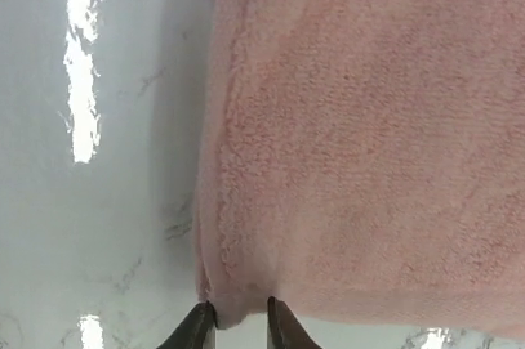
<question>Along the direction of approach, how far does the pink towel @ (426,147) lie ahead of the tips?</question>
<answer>0.030 m</answer>
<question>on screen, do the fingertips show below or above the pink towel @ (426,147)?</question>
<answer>below</answer>
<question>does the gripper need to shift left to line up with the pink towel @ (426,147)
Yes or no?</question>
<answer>no</answer>
